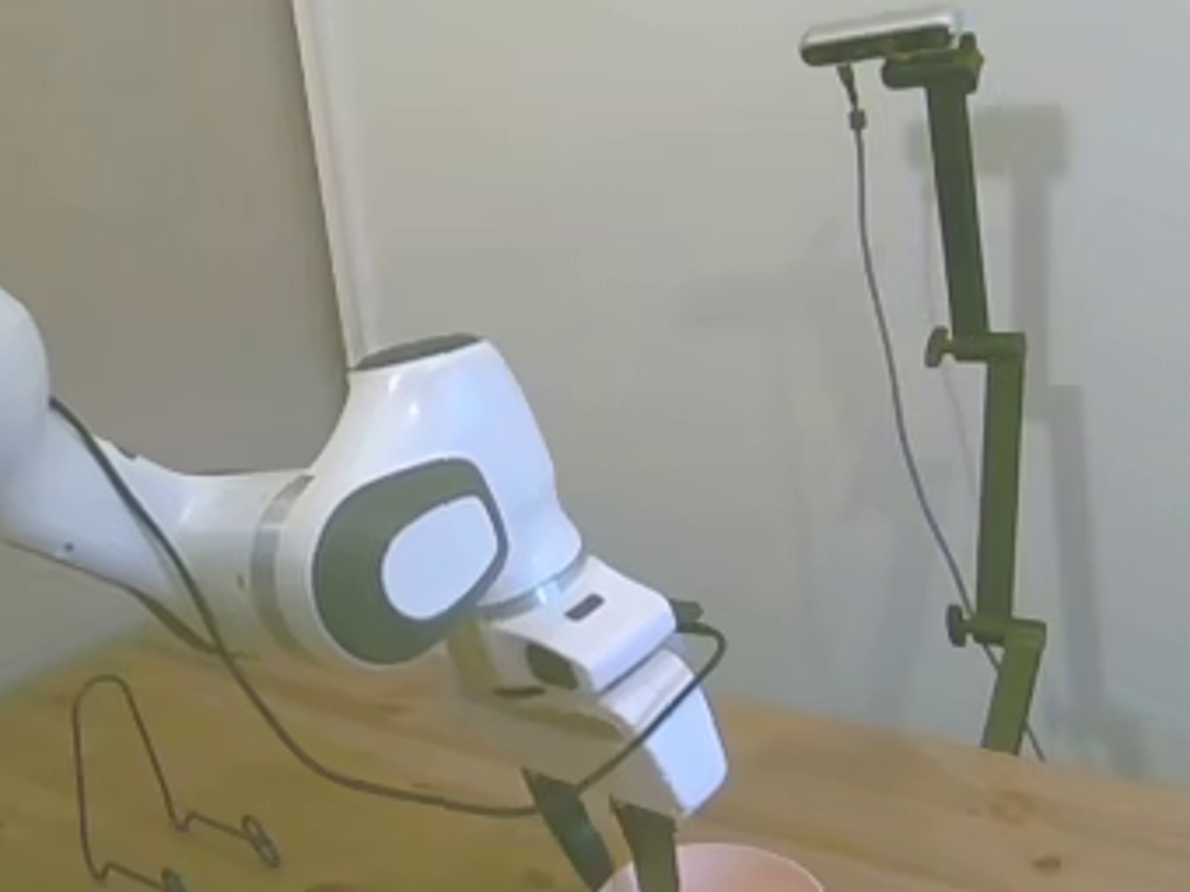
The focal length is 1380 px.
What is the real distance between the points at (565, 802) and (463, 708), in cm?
7.9
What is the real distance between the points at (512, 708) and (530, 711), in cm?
1.5
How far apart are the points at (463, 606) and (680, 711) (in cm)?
12.4
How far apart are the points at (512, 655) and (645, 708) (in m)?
0.07
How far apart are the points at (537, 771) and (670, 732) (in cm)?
14.2
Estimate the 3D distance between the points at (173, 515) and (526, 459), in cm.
17.7
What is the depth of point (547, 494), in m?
0.69
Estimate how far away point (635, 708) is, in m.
0.66
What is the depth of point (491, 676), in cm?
70.7
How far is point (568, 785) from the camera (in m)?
0.79
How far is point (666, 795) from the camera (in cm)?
67.4
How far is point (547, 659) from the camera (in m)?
0.67
